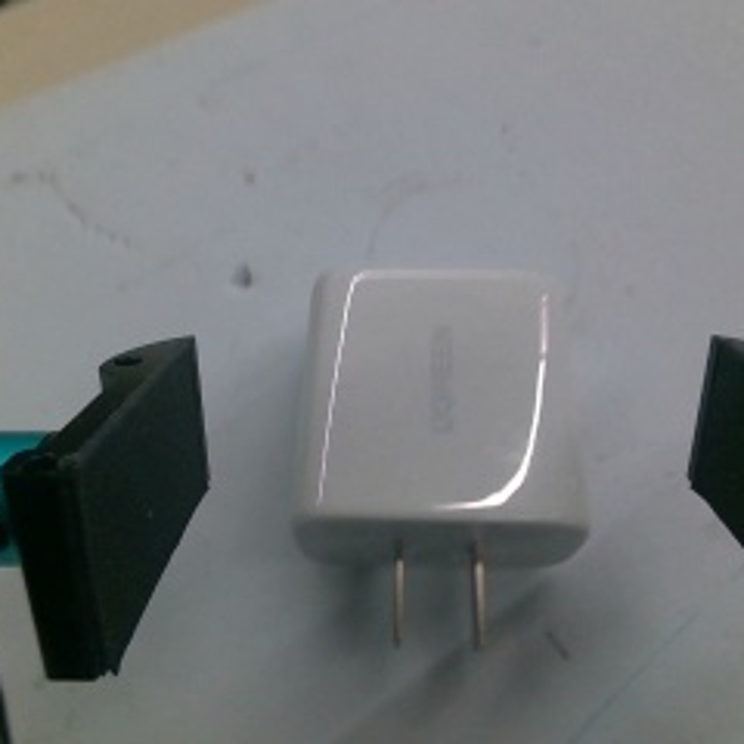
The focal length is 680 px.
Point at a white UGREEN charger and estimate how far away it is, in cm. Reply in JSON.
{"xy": [438, 454], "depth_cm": 10.4}
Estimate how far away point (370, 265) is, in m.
0.16
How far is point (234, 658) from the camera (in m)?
0.11
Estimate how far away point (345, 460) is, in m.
0.10
